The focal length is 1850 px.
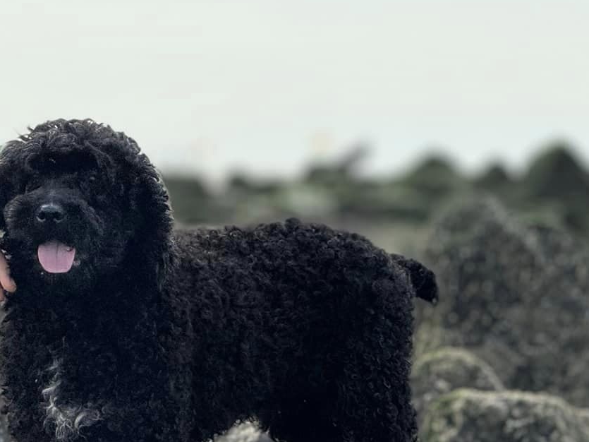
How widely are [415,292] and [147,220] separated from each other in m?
1.21

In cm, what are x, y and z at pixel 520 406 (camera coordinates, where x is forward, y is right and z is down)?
(910, 109, 90)

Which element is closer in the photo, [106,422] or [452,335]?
[106,422]

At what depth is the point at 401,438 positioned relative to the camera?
589 centimetres

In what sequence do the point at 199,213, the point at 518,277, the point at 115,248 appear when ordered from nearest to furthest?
the point at 115,248, the point at 518,277, the point at 199,213

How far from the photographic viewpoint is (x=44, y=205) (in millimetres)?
5005

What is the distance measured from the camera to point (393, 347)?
19.4ft

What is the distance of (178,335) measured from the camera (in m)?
5.35

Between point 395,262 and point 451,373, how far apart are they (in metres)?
4.37

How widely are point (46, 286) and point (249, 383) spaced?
32.0 inches

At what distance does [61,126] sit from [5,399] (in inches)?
33.3

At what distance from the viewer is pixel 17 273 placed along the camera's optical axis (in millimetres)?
5181

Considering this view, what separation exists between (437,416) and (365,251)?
349 cm

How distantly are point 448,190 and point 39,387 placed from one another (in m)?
29.7

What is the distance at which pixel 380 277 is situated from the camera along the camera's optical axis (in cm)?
586

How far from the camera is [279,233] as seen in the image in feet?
19.2

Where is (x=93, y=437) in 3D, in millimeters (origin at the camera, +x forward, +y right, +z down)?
(5254, -572, 617)

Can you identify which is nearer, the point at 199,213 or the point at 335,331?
the point at 335,331

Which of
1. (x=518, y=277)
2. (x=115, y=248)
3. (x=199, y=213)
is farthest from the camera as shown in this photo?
(x=199, y=213)

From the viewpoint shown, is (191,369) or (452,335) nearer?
(191,369)

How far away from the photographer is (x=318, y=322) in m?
5.81

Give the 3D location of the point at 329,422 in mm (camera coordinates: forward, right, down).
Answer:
(6002, 111, 650)

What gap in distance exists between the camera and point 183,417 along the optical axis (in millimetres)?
5391
